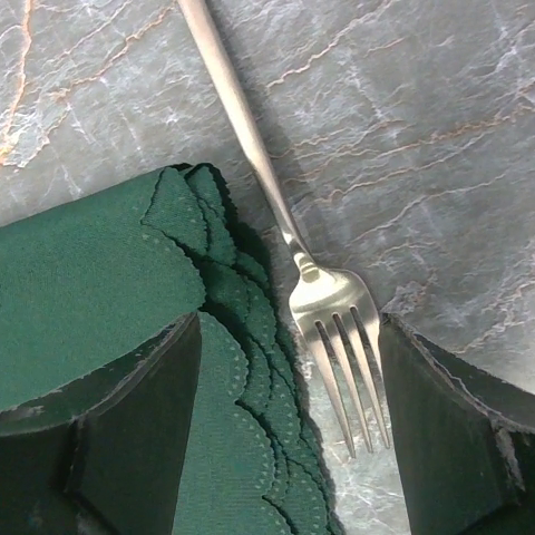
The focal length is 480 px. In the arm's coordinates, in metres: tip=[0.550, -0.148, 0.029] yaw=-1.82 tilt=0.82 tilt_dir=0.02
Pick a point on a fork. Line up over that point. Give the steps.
Fork: pixel (333, 311)
Where the gripper would land: (299, 315)
Offset right in the picture ≈ 0.012 m
Offset up in the picture ≈ 0.002 m
Picture right, in the arm's axes = (cos(yaw), sin(yaw)) = (cos(-1.82), sin(-1.82)) = (-0.247, -0.969)
Picture up, in the arm's axes = (-sin(yaw), cos(yaw)) = (0.969, -0.247)
Move = offset right × picture right + offset up × picture up = 0.012 × (-0.247, -0.969) + 0.002 × (0.969, -0.247) = (-0.001, -0.012) m
Goal = tip + move = (0.550, -0.148) + (-0.001, -0.012) = (0.549, -0.160) m
Distance to move = √((-0.001)² + (-0.012)²) = 0.012 m
Lined up before moving (within 0.02 m)? 0.012 < 0.02, so yes
